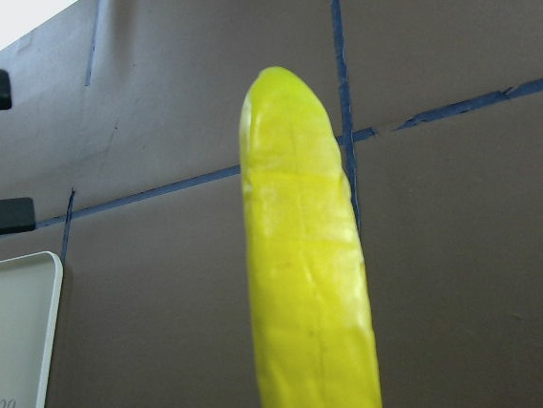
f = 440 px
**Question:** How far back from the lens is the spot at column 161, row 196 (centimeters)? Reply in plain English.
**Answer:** The z-distance from the camera to the spot at column 161, row 196 is 50.7 cm.

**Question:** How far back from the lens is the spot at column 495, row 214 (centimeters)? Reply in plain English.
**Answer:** The z-distance from the camera to the spot at column 495, row 214 is 31.6 cm.

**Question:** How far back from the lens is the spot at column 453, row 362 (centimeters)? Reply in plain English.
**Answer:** The z-distance from the camera to the spot at column 453, row 362 is 30.3 cm.

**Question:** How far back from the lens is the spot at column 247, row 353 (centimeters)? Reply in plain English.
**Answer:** The z-distance from the camera to the spot at column 247, row 353 is 39.0 cm.

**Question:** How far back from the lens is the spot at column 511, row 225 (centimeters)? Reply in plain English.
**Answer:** The z-distance from the camera to the spot at column 511, row 225 is 30.9 cm.

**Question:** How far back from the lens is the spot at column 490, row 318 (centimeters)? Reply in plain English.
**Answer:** The z-distance from the camera to the spot at column 490, row 318 is 29.9 cm.

